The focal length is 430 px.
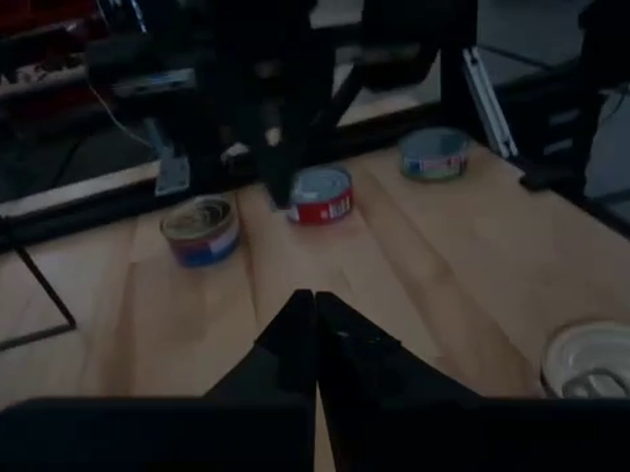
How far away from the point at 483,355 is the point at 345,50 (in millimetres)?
233

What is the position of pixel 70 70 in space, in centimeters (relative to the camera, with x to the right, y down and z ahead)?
(-136.6, -92.8, 226.2)

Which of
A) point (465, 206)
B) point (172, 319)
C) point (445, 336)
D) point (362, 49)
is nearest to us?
point (362, 49)

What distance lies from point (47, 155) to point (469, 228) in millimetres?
3775

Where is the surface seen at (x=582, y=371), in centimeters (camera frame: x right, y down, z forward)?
(15.2, 7.8, 25.2)

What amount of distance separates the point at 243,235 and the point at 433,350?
0.258 metres

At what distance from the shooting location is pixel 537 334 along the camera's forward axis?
0.326 meters

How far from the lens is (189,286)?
1.427 feet

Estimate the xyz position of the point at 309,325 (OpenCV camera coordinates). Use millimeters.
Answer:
(-1, 17, 83)

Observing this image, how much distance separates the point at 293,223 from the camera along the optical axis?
1.635 feet

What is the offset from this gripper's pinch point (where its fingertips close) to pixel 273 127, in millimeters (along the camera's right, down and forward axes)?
(-22, -75, 105)

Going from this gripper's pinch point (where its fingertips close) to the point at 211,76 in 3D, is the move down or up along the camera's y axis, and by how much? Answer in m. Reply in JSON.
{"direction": "up", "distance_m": 0.101}

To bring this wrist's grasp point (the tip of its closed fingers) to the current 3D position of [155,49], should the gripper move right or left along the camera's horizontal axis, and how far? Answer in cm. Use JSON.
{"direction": "left", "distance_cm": 8.3}

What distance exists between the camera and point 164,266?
1.543ft

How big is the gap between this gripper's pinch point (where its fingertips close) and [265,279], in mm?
321

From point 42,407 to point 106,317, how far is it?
0.432 meters

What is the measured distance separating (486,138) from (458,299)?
0.961ft

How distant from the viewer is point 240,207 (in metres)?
0.551

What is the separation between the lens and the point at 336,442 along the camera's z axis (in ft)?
0.268

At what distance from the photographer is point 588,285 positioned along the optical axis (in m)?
0.358

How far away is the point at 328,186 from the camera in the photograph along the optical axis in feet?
1.610

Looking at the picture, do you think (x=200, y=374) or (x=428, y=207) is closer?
(x=200, y=374)

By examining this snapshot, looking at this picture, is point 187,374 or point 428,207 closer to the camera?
point 187,374

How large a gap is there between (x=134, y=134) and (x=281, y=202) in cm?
346.3

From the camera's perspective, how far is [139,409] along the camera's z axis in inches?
1.32

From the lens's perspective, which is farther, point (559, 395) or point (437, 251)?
point (437, 251)

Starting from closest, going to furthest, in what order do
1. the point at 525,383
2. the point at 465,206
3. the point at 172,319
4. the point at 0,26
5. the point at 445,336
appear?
the point at 525,383, the point at 445,336, the point at 172,319, the point at 465,206, the point at 0,26
